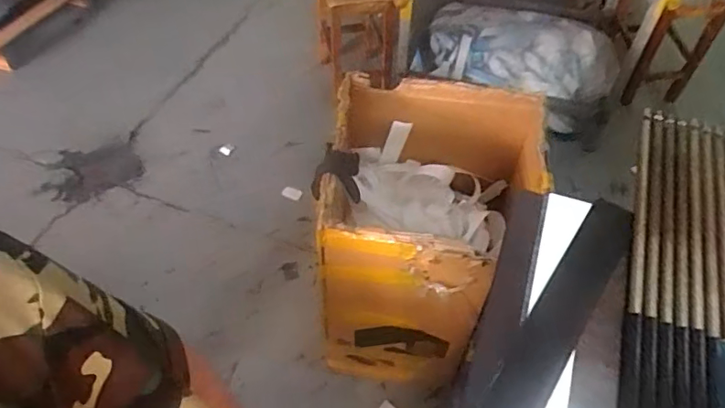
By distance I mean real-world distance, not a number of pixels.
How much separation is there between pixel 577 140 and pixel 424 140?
0.90 meters

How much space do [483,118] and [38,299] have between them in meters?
1.11

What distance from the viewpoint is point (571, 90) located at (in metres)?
1.84

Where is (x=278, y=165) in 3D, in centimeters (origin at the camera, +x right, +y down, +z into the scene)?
(-30.3, -14.1, 196.2)

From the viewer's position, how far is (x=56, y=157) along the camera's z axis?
2.01m

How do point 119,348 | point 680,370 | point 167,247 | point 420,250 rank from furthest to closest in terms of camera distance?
1. point 167,247
2. point 420,250
3. point 680,370
4. point 119,348

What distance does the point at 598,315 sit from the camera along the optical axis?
2.180 ft

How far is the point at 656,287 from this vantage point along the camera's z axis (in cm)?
67.1

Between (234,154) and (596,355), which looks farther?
(234,154)

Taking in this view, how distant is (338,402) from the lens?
1.41m

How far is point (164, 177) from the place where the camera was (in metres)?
1.91

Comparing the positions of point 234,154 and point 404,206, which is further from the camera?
point 234,154

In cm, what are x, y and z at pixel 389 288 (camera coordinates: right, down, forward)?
(5.3, 16.5, 105.7)

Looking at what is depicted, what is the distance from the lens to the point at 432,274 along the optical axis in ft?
3.27

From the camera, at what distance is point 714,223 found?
75.0 cm

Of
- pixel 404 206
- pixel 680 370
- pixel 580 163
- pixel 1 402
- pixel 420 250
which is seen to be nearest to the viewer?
pixel 1 402

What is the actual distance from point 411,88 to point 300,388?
0.83m

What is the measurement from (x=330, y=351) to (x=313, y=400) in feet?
0.46

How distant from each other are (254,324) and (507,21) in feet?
4.66

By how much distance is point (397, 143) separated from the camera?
1313 mm

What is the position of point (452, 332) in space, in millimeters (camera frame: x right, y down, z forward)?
(193, 275, 1159)

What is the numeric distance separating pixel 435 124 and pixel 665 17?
1046 mm

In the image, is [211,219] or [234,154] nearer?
[211,219]
